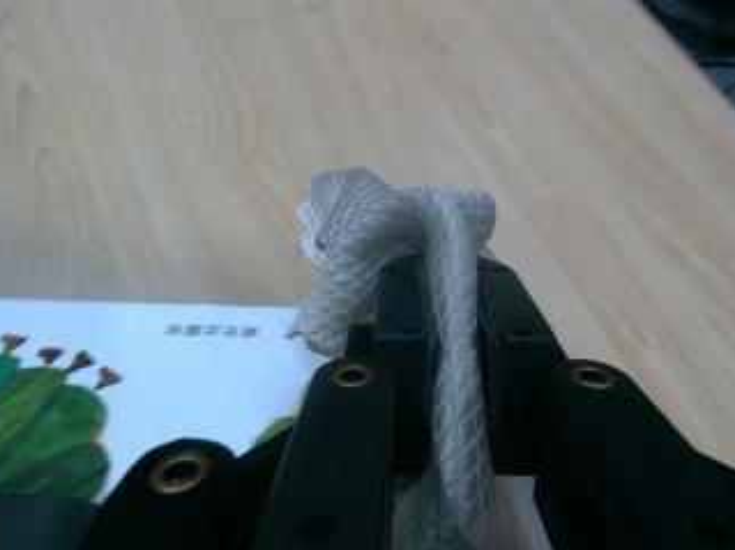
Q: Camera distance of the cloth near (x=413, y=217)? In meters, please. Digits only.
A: 0.099
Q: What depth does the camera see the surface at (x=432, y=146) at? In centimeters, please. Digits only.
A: 33.8
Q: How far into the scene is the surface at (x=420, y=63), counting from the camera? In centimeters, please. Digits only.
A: 37.1
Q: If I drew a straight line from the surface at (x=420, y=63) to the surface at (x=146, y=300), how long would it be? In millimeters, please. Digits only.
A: 252
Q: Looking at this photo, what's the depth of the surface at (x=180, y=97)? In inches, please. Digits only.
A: 13.5
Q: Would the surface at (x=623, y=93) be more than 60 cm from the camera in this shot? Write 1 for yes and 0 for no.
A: 0
